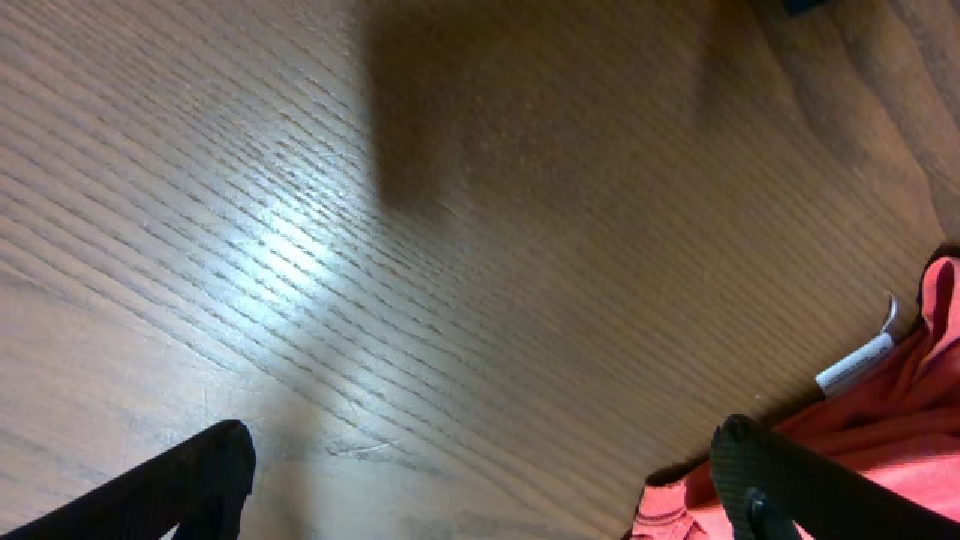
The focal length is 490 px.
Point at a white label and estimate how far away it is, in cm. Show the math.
Pixel: (845, 374)
Opposite edges: (822, 388), (893, 342)
Apparent size = √((893 - 822)² + (388 - 342)²) = 85 px
Physical size ≈ 3.2 cm
Depth = focal length × physical size / apparent size = 490 × 3.2 / 85 = 18.4 cm
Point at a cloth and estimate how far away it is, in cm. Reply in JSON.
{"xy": [885, 428], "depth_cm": 19.6}
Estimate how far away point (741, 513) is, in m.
0.085
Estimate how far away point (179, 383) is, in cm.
17.3
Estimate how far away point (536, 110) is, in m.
0.146
